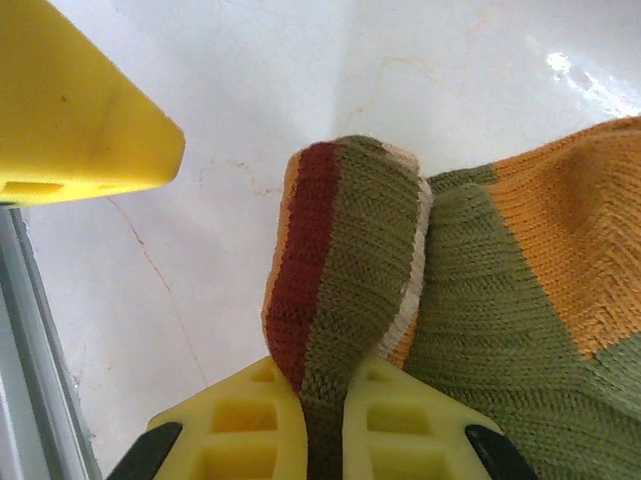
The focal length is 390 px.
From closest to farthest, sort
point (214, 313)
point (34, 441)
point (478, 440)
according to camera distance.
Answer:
point (478, 440)
point (214, 313)
point (34, 441)

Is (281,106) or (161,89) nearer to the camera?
(281,106)

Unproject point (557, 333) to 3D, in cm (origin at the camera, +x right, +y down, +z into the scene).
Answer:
(4.9, 1.9, 7.9)

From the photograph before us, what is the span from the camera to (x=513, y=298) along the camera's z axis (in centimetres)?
8.4

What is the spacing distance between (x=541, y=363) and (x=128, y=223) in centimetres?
14.5

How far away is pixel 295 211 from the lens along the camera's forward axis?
81mm

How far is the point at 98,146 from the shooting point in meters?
0.083

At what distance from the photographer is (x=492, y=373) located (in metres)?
0.082

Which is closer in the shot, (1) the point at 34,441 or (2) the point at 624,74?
(2) the point at 624,74

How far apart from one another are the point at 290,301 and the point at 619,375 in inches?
2.50

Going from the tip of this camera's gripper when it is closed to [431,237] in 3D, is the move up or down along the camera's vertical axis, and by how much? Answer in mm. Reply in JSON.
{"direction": "up", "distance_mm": 34}

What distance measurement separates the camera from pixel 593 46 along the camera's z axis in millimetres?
99

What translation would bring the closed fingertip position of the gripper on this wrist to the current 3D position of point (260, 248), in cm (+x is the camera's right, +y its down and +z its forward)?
(-2.0, -3.1, 3.3)

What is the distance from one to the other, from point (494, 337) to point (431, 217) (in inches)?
1.20

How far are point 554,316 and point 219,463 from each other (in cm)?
6.9

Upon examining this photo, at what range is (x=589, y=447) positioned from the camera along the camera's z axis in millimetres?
74

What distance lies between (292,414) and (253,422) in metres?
0.010

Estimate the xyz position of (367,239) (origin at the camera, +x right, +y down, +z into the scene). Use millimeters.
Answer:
(10, 0, 79)

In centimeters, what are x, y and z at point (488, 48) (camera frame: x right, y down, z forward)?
(4.8, -5.4, 11.0)

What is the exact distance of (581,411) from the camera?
7.6 cm

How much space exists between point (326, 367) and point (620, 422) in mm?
57

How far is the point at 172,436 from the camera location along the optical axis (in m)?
0.061

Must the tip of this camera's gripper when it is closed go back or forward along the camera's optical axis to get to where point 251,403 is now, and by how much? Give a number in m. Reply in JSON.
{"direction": "back", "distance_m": 0.022}

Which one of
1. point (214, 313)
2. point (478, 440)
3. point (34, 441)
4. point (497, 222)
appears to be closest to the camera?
point (478, 440)

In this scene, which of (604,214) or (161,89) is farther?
(161,89)

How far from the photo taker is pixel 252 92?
0.142m

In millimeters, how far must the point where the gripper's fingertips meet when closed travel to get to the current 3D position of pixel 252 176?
73
